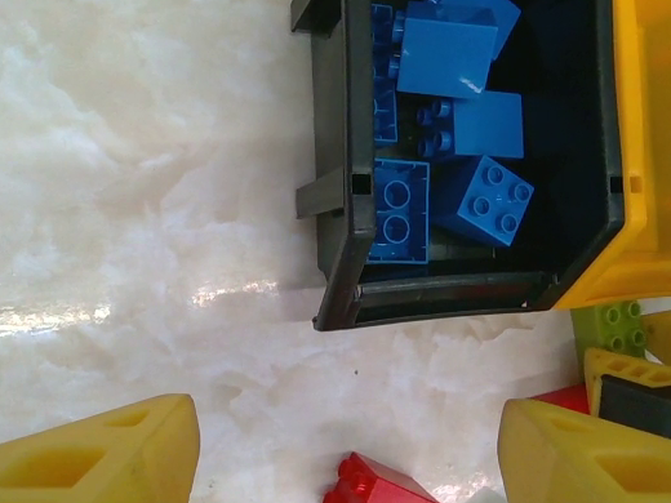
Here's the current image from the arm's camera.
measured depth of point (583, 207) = 8.5 inches
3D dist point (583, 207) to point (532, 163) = 1.5 inches
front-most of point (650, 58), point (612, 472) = point (612, 472)
